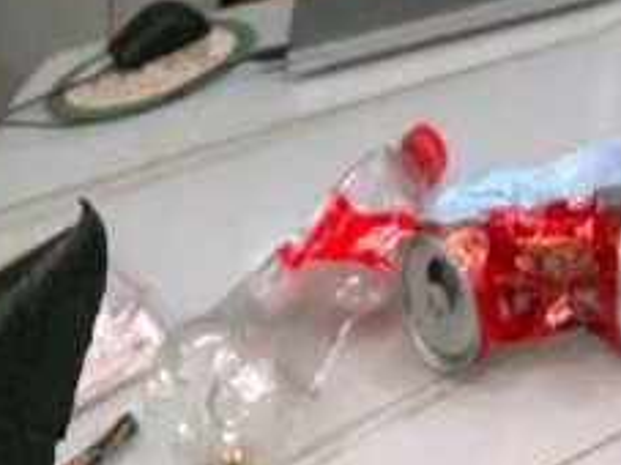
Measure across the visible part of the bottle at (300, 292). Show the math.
True size ≈ 21.9 cm
Edges: (178, 457), (424, 125)
Size in pixels = √((424 - 178)² + (457 - 125)²) = 413 px
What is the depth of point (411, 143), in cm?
54.4
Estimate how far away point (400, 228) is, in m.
0.48
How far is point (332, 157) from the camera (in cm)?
64.7
